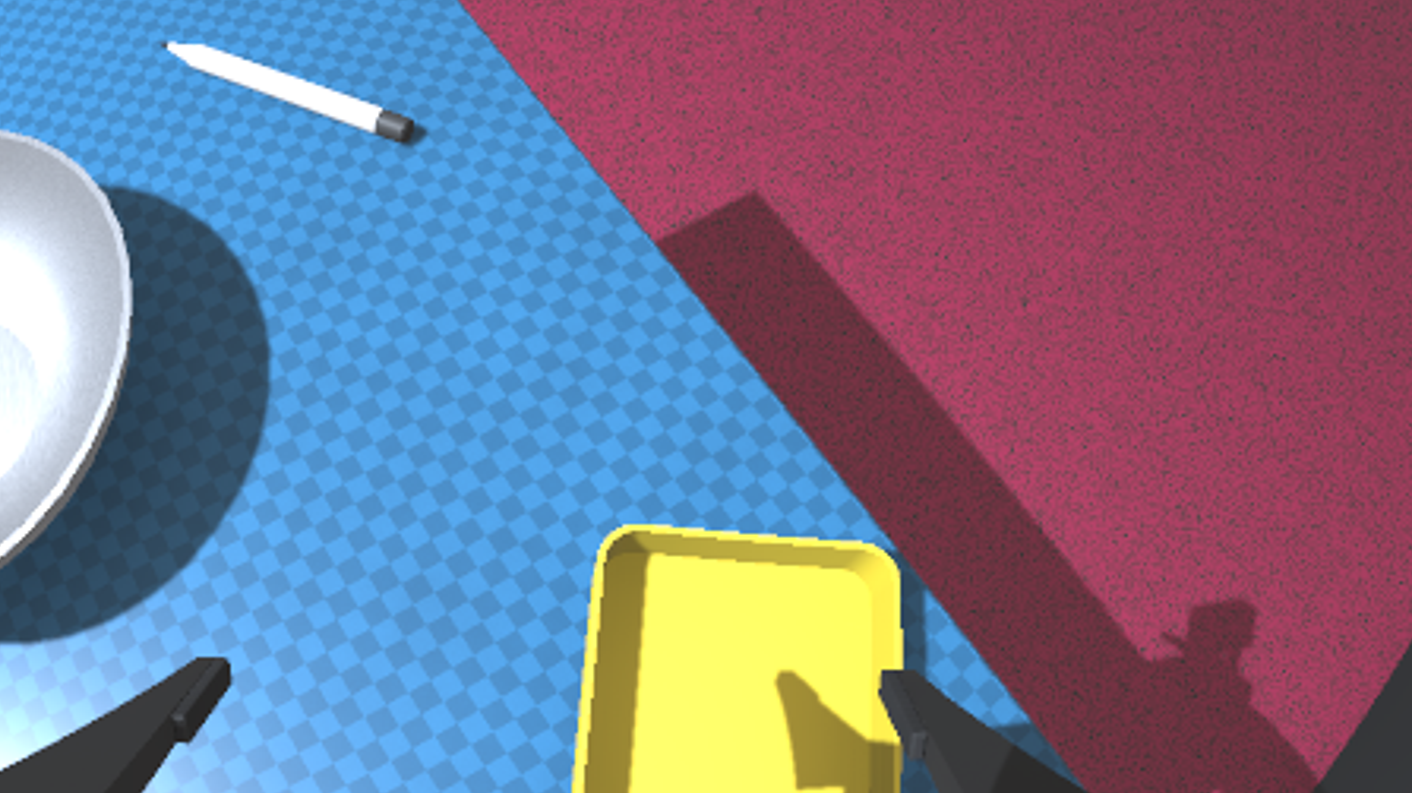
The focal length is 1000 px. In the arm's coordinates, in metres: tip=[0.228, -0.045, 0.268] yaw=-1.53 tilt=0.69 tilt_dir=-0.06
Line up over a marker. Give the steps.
Marker: pixel (295, 90)
Where the gripper would land if lowered vertically: (538, 776)
Gap right in the image ≈ -0.115 m
Gap up in the image ≈ 0.266 m
Image right, in the arm's axes = (cos(yaw), sin(yaw)) = (cos(-1.53), sin(-1.53)) = (0.041, -0.999)
Image up, in the arm's axes = (-sin(yaw), cos(yaw)) = (0.999, 0.041)
Move = gap right × image right + gap up × image up = -0.115 × (0.041, -0.999) + 0.266 × (0.999, 0.041) = (0.261, 0.126) m
Target = tip + move = (0.228, -0.045) + (0.261, 0.126) = (0.489, 0.081) m
Distance to move = √(0.261² + 0.126²) = 0.290 m
Lined up already (within 0.02 m)? 0.290 ≥ 0.02, so no
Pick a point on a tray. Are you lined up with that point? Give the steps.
Tray: pixel (737, 725)
Where the gripper would land if lowered vertically: (538, 776)
Gap right in the image ≈ 0.063 m
Gap up in the image ≈ 0.016 m
Image right, in the arm's axes = (cos(yaw), sin(yaw)) = (cos(-1.53), sin(-1.53)) = (0.041, -0.999)
Image up, in the arm's axes = (-sin(yaw), cos(yaw)) = (0.999, 0.041)
Move = gap right × image right + gap up × image up = 0.063 × (0.041, -0.999) + 0.016 × (0.999, 0.041) = (0.019, -0.062) m
Target = tip + move = (0.228, -0.045) + (0.019, -0.062) = (0.247, -0.107) m
Distance to move = √(0.019² + (-0.062)²) = 0.065 m
Lined up (within 0.02 m)? 0.065 ≥ 0.02, so no
